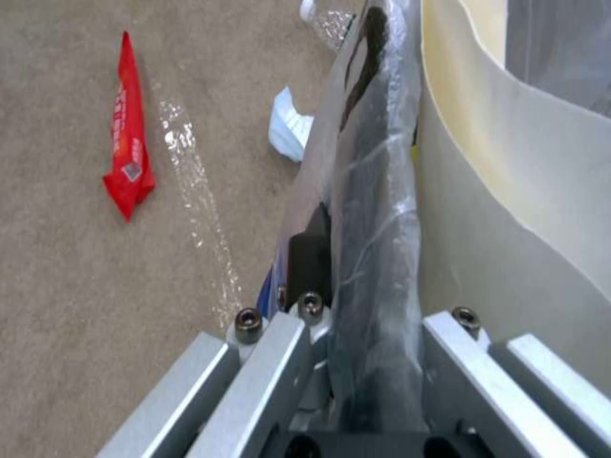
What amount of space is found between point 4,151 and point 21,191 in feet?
0.20

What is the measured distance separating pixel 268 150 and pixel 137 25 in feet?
0.99

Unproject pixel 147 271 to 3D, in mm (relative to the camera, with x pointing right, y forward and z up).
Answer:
(-216, 423, -44)

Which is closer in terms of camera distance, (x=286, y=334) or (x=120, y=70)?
(x=286, y=334)

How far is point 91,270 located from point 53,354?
8.5cm

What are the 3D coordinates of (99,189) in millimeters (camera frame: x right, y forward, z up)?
(-299, 448, 43)

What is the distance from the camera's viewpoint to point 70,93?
1.600 ft

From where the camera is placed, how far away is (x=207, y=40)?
0.57 meters

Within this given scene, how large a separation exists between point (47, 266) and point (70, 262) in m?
0.03

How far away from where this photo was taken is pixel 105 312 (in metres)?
0.40

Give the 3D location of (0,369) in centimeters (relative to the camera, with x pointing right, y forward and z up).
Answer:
(-35.8, 36.1, -12.5)

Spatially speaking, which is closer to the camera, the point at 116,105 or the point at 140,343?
the point at 140,343

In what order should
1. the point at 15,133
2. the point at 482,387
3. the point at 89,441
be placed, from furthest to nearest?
the point at 15,133 > the point at 89,441 > the point at 482,387

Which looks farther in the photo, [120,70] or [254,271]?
[120,70]

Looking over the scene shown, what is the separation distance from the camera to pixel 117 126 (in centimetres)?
44.9

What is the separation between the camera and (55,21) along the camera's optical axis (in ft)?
1.72

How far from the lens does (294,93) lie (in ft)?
1.84

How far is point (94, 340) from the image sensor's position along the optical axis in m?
0.39

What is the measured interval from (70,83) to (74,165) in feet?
0.39

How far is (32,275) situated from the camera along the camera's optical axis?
15.65 inches

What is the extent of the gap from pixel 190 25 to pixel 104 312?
0.41 meters

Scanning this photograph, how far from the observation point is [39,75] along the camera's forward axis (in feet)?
1.60

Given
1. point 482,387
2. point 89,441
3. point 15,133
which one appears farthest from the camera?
point 15,133
